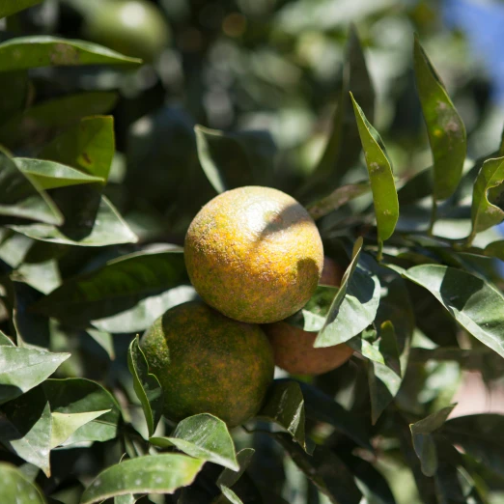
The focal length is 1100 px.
The true width of the ripening orange with yellow skin near (x=254, y=254) is 67 millimeters.
Along the camera's viewing axis, the green leaf near (x=440, y=126) is 574 millimeters out.
The estimated width of the citrus fruit cluster near (x=242, y=306) is 115 millimeters.
The distance between the lens and the ripening orange with yellow skin near (x=254, y=254) is 520 millimeters.
The longest measurement of the green leaf near (x=440, y=126) is around 84 millimeters.
